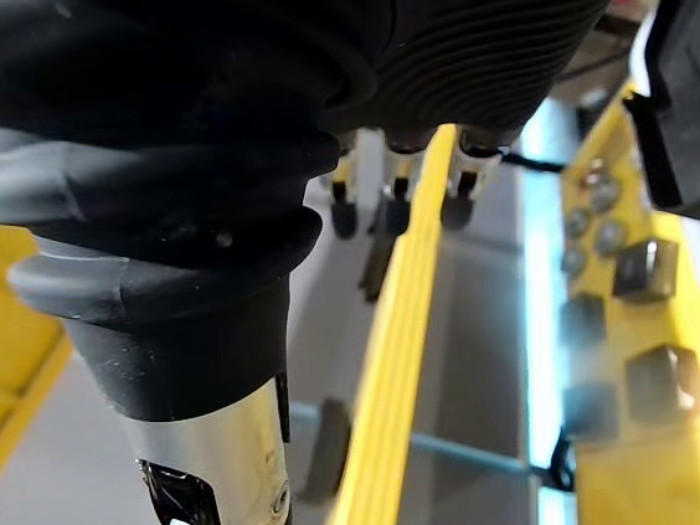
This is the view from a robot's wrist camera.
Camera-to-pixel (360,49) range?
Roughly 63 millimetres.

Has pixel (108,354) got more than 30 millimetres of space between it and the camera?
yep

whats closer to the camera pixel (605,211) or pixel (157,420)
That would be pixel (157,420).

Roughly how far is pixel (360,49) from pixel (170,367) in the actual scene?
About 69 millimetres.

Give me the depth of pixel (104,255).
Close to 63 millimetres.

